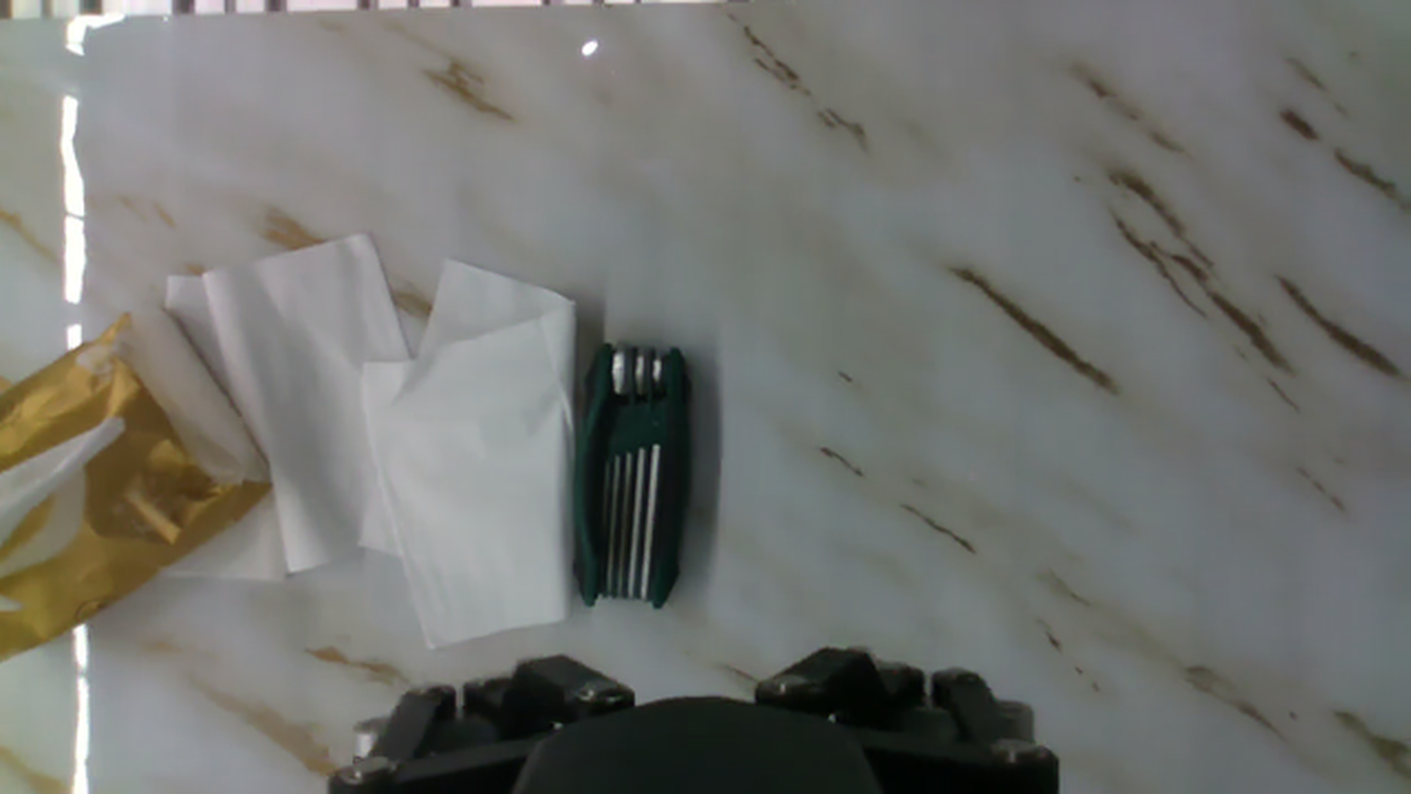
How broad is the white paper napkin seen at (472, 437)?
That'd be about 84 millimetres.

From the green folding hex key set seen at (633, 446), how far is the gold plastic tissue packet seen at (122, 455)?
194 millimetres or so.

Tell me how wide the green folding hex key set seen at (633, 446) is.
48 millimetres or so.

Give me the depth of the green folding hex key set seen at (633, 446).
419 millimetres.

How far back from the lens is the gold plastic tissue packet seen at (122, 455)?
It's roughly 379 millimetres from the lens.

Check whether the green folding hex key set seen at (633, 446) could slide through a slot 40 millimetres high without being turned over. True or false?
true

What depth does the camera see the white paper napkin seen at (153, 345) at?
It's about 410 millimetres away.

